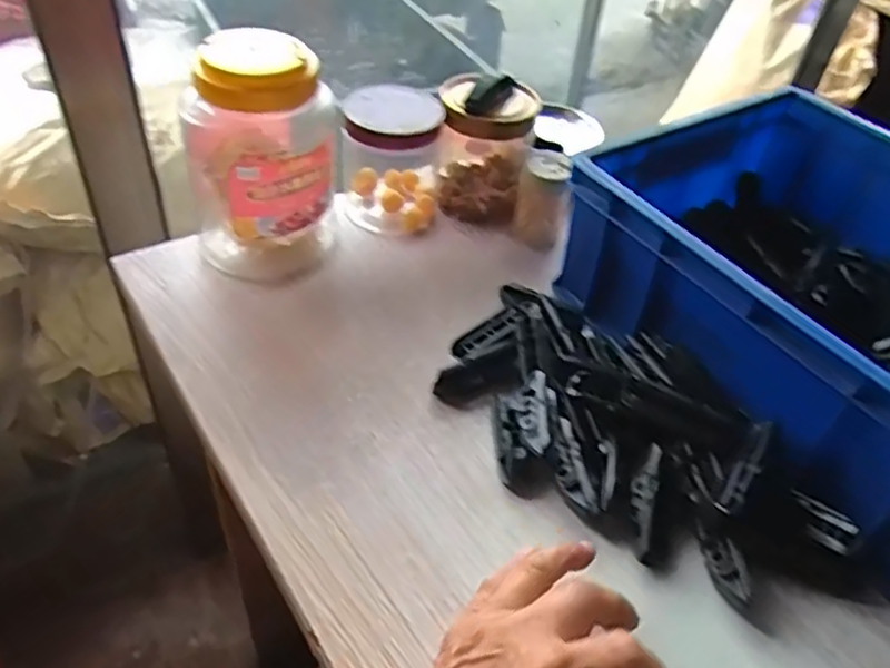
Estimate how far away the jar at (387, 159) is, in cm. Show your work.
Edge pixels: (393, 83), (393, 235)
Real span ≈ 13.3 cm
Span in pixels = 235 − 83 = 152 px
Focal length ≈ 710 px
Depth = focal length × real span / span in pixels = 710 × 13.3 / 152 = 62.1 cm
